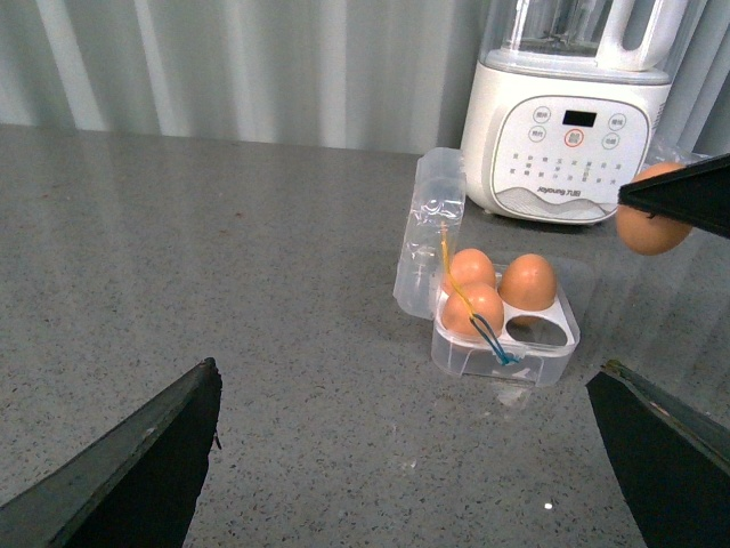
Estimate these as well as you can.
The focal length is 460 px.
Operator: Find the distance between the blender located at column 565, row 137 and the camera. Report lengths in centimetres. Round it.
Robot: 47
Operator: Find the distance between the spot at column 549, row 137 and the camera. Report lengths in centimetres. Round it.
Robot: 47
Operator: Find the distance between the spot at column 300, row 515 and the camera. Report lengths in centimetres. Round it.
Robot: 24
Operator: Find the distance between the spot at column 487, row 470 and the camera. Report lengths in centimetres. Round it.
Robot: 26
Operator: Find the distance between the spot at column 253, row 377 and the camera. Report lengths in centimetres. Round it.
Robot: 32
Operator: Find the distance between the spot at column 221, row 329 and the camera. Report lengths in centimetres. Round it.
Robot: 36
